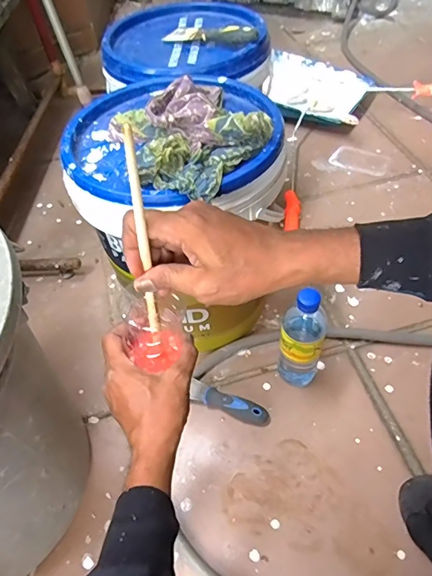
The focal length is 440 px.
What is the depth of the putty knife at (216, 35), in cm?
79.8
